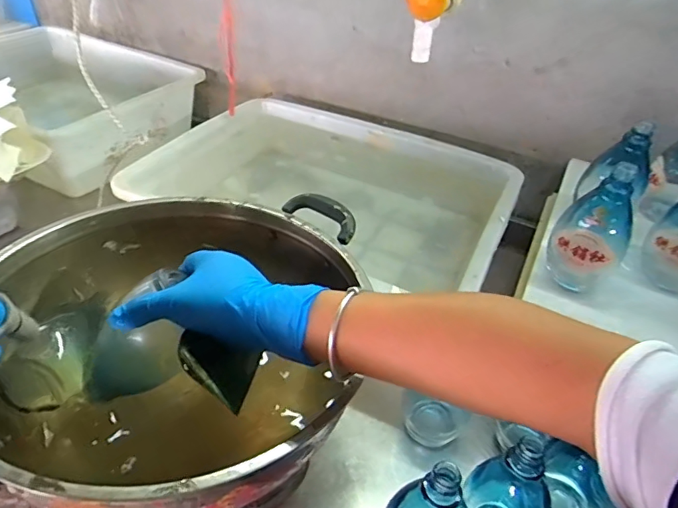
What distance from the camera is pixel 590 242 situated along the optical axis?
0.524 metres

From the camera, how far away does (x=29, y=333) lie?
1.238 feet

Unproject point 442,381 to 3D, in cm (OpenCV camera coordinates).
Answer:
(6.1, 7.6, 29.4)

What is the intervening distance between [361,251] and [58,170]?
523 millimetres

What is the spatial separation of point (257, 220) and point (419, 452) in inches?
12.32

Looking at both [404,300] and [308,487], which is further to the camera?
[308,487]

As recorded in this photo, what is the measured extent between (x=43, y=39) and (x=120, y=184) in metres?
0.721

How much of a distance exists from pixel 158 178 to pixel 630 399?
24.85 inches

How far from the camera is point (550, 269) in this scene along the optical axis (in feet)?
1.891

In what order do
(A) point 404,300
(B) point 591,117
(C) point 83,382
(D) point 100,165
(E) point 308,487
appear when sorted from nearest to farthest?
(A) point 404,300 → (C) point 83,382 → (E) point 308,487 → (B) point 591,117 → (D) point 100,165

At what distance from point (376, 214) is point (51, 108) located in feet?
2.906

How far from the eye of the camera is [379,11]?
793 mm

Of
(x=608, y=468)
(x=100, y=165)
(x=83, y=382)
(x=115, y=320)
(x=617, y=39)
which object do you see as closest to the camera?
(x=608, y=468)

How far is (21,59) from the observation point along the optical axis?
1.112m

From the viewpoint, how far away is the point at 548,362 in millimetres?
266

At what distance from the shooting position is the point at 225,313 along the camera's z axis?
337mm

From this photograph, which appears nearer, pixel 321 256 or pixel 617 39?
pixel 321 256

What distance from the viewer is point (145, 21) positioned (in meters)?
1.039

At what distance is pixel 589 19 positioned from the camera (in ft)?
2.289

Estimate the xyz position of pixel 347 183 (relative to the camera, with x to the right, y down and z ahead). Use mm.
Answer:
(13, -118, 827)

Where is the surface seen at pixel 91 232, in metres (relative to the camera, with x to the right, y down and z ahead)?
(-0.253, -0.022, 0.503)

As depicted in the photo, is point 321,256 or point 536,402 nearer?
point 536,402

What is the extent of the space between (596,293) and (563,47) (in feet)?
1.255
